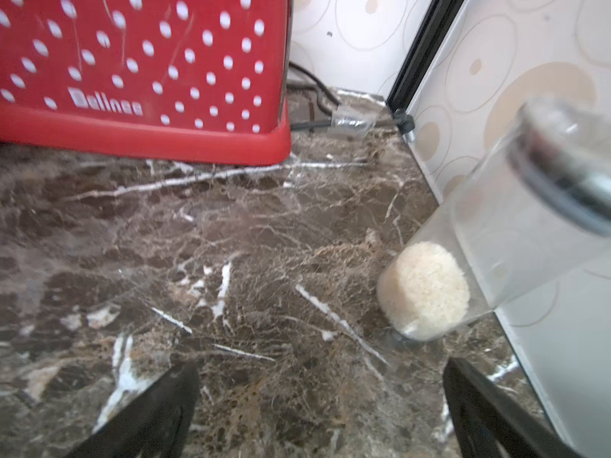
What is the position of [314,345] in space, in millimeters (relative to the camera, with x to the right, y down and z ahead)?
(7, 77, 182)

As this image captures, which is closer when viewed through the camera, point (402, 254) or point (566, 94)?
point (402, 254)

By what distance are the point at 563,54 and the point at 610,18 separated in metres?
0.034

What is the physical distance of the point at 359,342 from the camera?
189 mm

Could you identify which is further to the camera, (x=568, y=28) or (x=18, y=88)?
(x=568, y=28)

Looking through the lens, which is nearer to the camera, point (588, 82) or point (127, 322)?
point (127, 322)

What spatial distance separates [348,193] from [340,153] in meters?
0.061

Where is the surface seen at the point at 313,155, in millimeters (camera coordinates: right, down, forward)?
(11, -79, 294)

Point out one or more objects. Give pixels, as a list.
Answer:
- glass jar (511, 222)

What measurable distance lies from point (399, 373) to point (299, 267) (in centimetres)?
10.4

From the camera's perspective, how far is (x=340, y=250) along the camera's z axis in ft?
0.758

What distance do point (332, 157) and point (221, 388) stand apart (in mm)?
235

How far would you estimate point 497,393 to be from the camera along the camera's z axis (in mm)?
67

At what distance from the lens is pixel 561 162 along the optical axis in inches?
3.38

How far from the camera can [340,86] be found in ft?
1.405

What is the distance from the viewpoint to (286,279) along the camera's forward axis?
8.08 inches

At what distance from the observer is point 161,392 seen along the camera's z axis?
0.079 meters

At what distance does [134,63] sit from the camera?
6.93 inches
